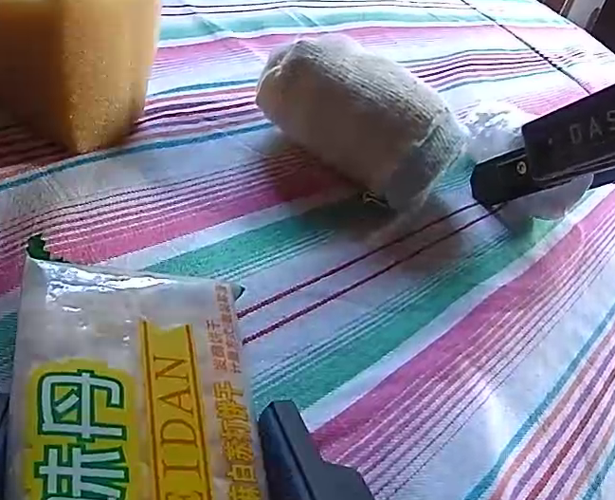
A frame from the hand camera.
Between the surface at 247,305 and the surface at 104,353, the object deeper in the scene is the surface at 247,305.
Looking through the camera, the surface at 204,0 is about 31.7 cm away.
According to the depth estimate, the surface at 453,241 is 22.1 cm from the camera.
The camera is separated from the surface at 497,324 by 19.5 cm.
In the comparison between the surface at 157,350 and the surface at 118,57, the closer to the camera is the surface at 157,350.
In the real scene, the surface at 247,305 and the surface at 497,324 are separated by 9.0 cm, point to point.
